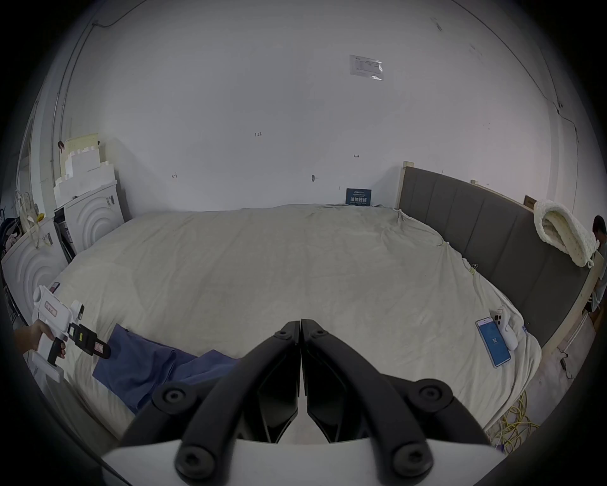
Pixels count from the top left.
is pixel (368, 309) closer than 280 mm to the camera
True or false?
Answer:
false
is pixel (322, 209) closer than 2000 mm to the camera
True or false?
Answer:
true
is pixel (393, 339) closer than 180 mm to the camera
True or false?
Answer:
false
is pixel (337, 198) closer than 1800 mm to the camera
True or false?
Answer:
true
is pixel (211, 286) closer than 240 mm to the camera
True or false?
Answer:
false
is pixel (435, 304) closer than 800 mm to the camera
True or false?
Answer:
true
